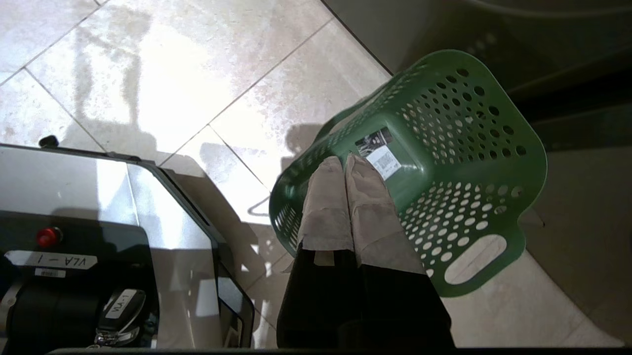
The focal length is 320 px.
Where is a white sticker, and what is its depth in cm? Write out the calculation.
Position in the image: (380, 158)
Edges: (375, 150), (393, 173)
Size in the image = √((393 − 375)² + (173 − 150)²) = 29 px
Actual size ≈ 7.1 cm
Distance = focal length × actual size / size in the image = 320 × 7.1 / 29 = 78.3 cm
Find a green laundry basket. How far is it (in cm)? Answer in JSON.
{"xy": [466, 184], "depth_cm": 64.8}
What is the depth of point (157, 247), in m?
0.466
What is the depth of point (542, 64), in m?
0.456
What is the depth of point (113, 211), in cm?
45.7
